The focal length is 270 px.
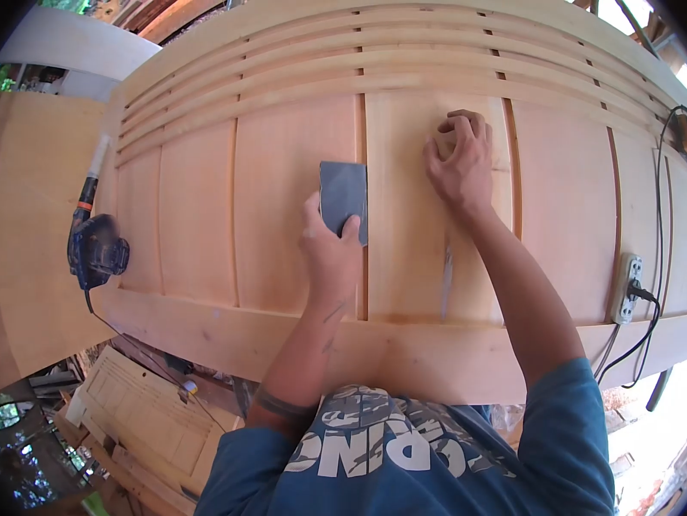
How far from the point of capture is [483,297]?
1.067 ft

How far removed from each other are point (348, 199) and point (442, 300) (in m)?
0.18

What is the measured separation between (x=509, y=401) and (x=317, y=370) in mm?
316

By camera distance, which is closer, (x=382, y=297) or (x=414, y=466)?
(x=414, y=466)

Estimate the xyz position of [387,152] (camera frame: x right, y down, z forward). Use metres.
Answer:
(0.059, -0.143, 0.335)

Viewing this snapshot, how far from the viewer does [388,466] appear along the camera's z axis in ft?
0.55

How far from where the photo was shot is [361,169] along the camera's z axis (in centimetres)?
34.3

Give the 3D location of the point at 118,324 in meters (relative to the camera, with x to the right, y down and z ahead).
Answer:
(-0.639, 0.181, 0.528)

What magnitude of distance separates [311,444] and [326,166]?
0.32m

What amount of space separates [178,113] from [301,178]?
34.6 centimetres

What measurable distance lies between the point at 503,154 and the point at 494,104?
0.258 ft

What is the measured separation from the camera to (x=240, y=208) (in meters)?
0.40

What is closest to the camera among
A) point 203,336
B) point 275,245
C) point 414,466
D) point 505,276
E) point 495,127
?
point 414,466

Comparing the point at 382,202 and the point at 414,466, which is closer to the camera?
the point at 414,466

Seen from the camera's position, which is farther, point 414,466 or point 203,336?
point 203,336

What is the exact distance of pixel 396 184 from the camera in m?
0.34

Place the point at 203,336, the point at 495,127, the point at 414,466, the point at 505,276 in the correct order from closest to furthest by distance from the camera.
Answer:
the point at 414,466 < the point at 505,276 < the point at 495,127 < the point at 203,336

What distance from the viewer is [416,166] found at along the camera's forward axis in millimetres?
329

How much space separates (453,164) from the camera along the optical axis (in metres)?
0.27

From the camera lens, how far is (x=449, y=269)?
337 mm

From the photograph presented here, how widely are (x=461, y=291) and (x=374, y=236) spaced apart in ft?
0.46

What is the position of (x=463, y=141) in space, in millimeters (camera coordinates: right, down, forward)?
(134, -132, 256)

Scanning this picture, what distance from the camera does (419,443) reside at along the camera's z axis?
19.4cm
